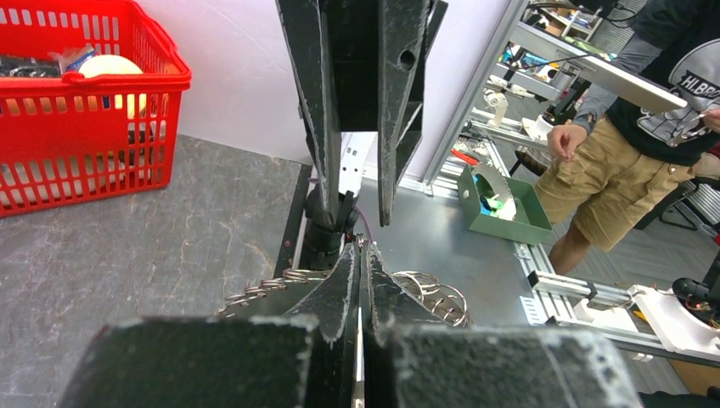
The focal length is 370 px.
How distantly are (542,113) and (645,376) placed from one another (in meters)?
1.291

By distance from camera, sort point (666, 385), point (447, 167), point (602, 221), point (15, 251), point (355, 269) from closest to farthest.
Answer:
point (355, 269) < point (15, 251) < point (447, 167) < point (602, 221) < point (666, 385)

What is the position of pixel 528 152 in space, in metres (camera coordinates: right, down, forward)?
(0.717, -0.230, 1.612)

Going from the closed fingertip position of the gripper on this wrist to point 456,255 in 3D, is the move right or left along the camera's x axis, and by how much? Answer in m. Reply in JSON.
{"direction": "right", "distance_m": 0.197}

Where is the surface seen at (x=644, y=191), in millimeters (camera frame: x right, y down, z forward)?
(852, -40, 1109)

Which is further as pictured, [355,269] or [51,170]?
[51,170]

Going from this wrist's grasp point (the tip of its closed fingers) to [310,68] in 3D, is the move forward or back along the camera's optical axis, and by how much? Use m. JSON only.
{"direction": "forward", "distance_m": 0.029}

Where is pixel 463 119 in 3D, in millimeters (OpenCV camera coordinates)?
(222, -195, 836)

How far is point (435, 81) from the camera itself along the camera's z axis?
79.4 cm

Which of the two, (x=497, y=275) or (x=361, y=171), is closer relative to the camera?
(x=361, y=171)

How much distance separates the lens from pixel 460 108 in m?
0.826

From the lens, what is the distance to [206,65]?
2.551 ft

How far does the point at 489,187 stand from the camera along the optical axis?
0.958 metres

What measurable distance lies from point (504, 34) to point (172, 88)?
0.612 metres

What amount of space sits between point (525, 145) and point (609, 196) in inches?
13.15

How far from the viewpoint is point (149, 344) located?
3.2cm

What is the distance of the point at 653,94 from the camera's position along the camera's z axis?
76.3cm

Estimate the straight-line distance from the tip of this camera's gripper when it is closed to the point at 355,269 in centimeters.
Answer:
3.7

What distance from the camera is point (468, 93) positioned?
2.644 feet

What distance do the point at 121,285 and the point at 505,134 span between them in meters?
1.236

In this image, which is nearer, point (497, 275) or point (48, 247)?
point (48, 247)

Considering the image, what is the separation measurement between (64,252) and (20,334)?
0.130 meters

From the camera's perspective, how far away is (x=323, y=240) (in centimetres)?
63.9

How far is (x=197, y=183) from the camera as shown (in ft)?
2.382

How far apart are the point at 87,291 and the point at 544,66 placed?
3.276 feet

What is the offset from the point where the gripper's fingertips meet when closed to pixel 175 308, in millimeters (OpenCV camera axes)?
(-274, 132, 378)

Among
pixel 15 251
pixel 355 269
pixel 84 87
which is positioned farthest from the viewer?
pixel 15 251
